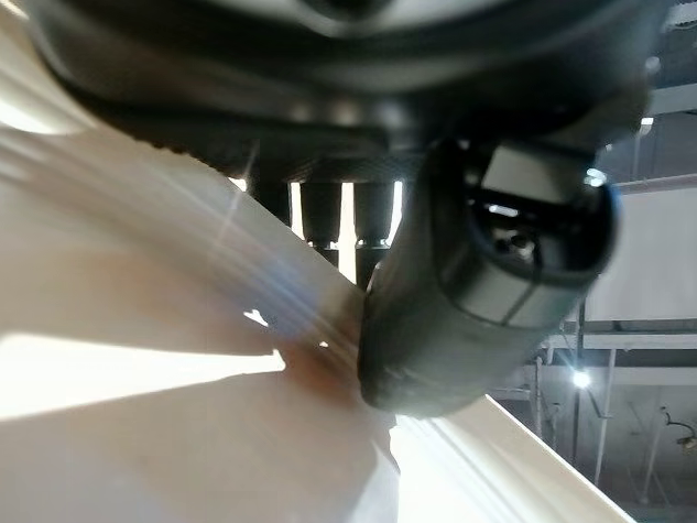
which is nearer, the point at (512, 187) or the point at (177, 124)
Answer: the point at (512, 187)
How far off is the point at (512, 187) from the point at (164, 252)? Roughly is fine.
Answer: 88 mm
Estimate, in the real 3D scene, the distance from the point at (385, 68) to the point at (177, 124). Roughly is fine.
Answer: 44 mm
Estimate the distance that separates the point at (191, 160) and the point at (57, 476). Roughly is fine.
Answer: 74 mm
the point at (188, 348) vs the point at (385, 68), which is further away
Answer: the point at (188, 348)
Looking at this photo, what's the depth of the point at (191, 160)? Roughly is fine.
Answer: 83 mm
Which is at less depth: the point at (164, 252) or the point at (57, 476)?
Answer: the point at (57, 476)
